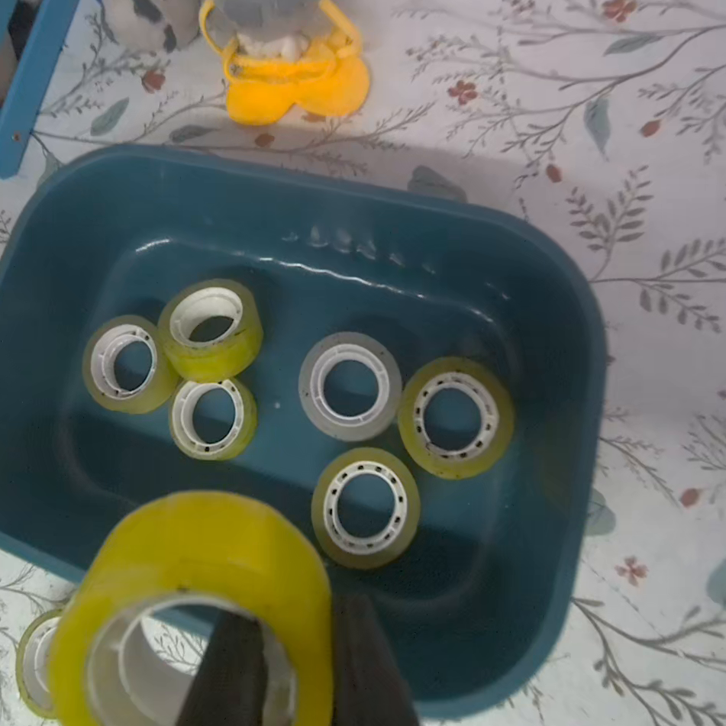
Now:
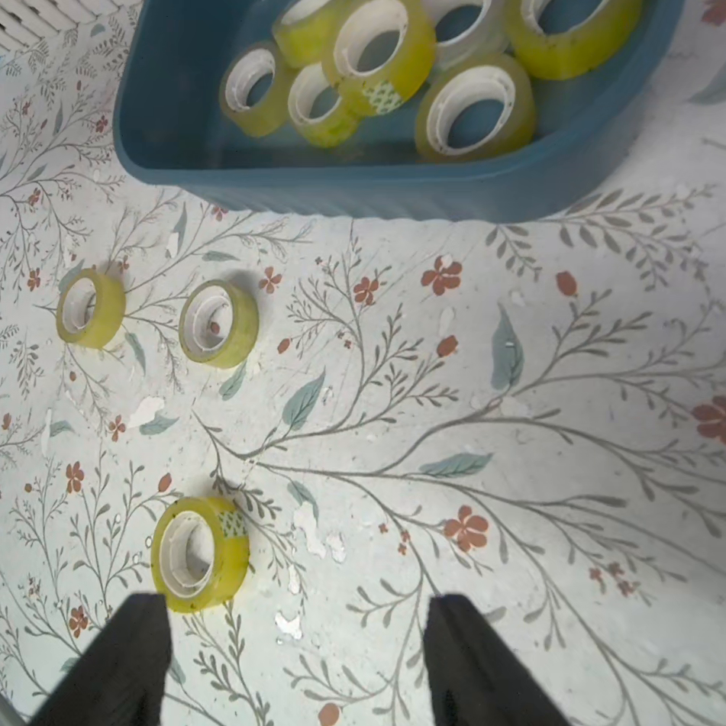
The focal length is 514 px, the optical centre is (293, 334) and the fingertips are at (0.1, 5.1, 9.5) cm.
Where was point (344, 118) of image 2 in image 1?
[236, 446]
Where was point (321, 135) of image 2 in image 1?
[206, 454]
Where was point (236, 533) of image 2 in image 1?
out of view
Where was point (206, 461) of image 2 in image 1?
out of view
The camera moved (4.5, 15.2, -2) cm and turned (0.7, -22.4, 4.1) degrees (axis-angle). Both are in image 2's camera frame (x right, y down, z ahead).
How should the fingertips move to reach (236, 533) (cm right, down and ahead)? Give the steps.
Same point in image 1: out of view, so can't triangulate
Depth ≈ 24.3 cm
Right of the camera ≈ -2.7 cm
Down from the camera ≈ 8.8 cm
From the fingertips = (right, down, depth) - fingertips = (-2.7, 8.8, 24.3) - (0.1, 5.1, 9.5) = (-2.8, 3.7, 14.8) cm
If I closed now, would that point be between the fingertips? no
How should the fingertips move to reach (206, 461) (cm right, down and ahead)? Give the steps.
Same point in image 1: out of view, so can't triangulate
Depth ≈ 27.4 cm
Right of the camera ≈ -4.7 cm
Down from the camera ≈ 6.3 cm
From the fingertips = (right, down, depth) - fingertips = (-4.7, 6.3, 27.4) - (0.1, 5.1, 9.5) = (-4.8, 1.2, 17.9) cm
If I closed now, would that point be between the fingertips? no
